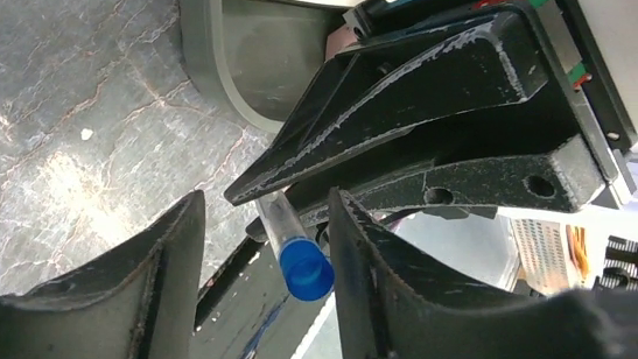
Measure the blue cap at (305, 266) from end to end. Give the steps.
True span ≈ 1.6 cm
Opposite edges: (296, 238), (316, 298)
Span in pixels = √((316 − 296)² + (298 − 238)²) = 63 px
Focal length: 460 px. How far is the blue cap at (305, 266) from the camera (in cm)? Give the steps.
Distance from the camera = focal length × true span ÷ span in pixels = 460 × 1.6 ÷ 63 = 11.7 cm
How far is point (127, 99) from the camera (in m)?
0.298
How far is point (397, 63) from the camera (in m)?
0.162
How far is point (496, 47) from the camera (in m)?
0.112
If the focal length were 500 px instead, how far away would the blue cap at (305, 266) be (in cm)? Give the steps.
Distance from the camera = focal length × true span ÷ span in pixels = 500 × 1.6 ÷ 63 = 12.7 cm
